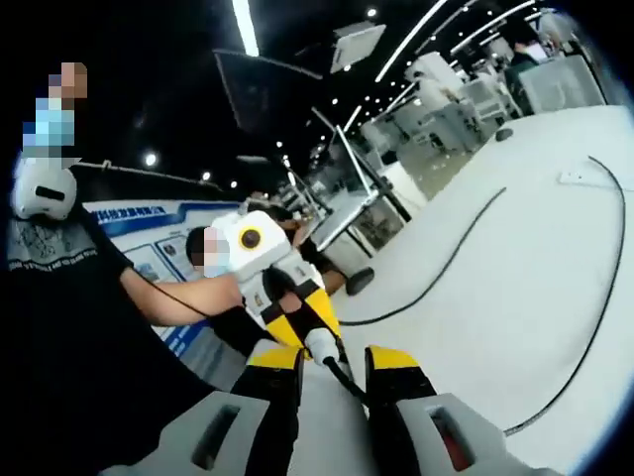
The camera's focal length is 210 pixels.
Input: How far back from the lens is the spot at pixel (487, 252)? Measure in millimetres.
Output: Roughly 300 mm.
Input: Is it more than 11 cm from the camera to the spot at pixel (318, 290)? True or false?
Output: true
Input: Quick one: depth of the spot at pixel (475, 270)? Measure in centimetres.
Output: About 29.8 cm.
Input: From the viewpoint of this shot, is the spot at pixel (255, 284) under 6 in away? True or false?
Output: false
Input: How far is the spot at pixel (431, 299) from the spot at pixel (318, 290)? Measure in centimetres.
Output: About 25.3 cm, straight-line.
